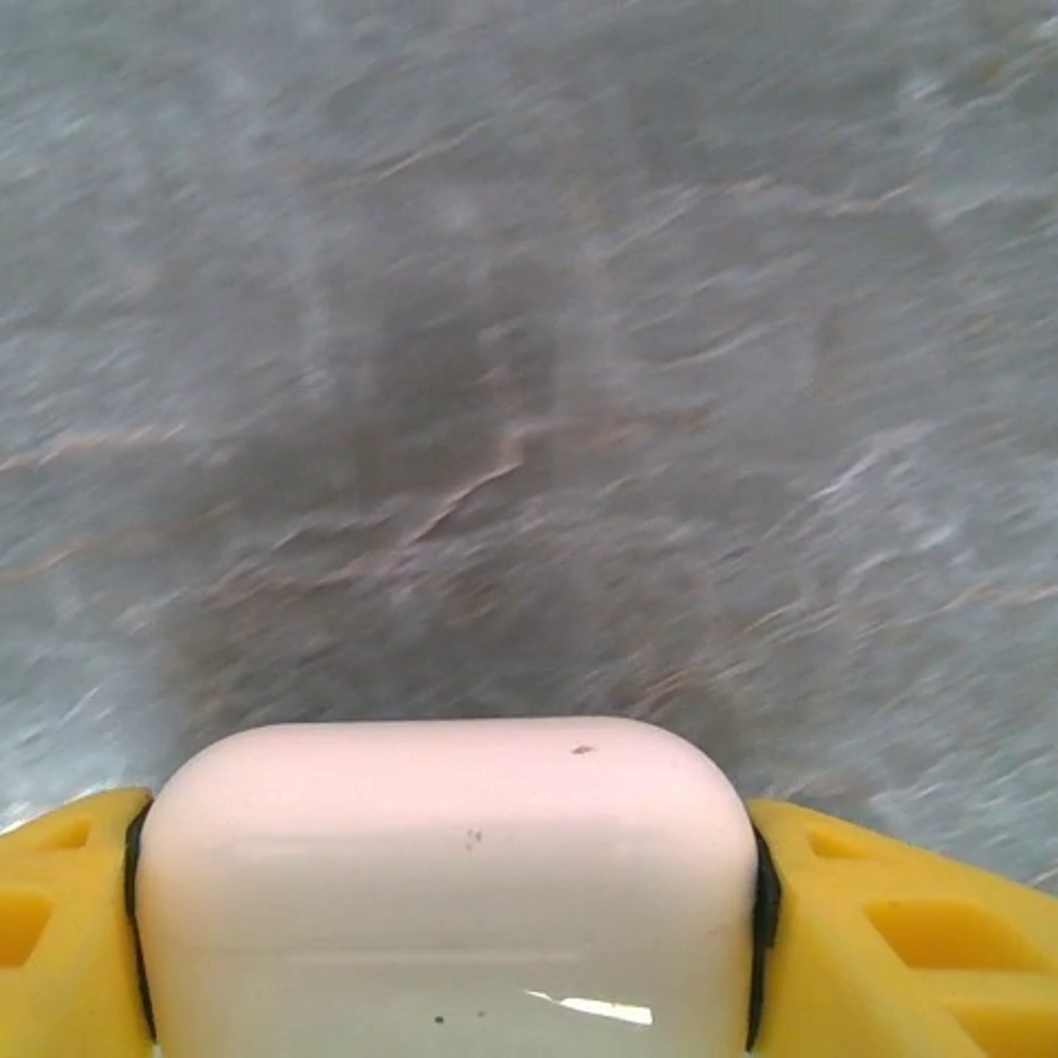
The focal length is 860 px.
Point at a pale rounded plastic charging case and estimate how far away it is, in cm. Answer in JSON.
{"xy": [455, 887], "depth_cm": 6.9}
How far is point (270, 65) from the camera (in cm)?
10.1
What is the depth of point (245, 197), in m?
0.103
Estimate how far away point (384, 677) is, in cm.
11.1
